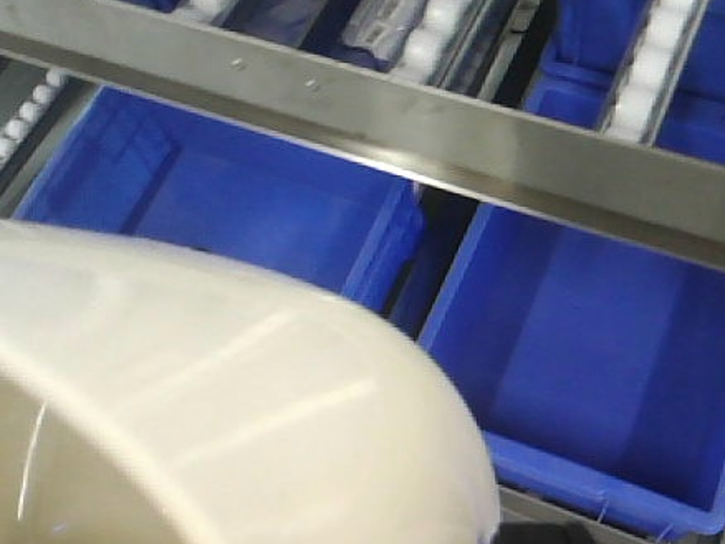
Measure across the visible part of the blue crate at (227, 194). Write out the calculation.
Physical size ≈ 43.8 cm
Opposite edges: (58, 151), (414, 242)
Size in pixels = √((414 - 58)² + (242 - 151)²) = 367 px
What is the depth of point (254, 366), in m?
0.093
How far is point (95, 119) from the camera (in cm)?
101.7
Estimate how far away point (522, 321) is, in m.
1.065
